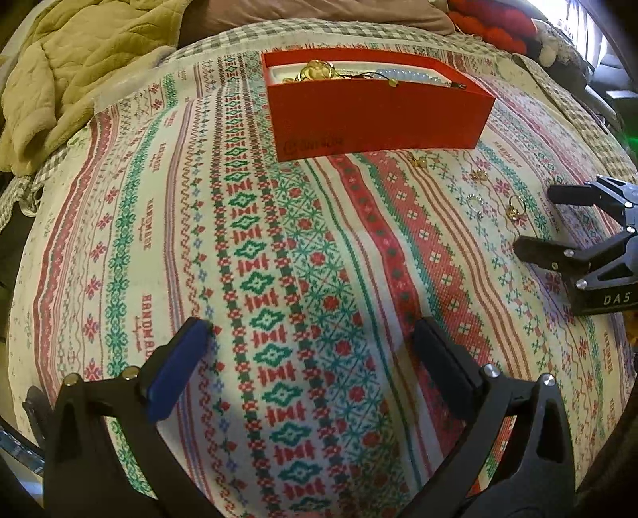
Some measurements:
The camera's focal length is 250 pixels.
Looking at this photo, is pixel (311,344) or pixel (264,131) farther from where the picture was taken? Pixel (264,131).
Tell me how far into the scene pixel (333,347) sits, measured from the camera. 0.098 meters.
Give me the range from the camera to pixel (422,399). 0.084 meters.
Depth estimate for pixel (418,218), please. 0.132 meters.
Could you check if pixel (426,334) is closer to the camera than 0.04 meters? Nope.
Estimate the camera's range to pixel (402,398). 0.085 meters.
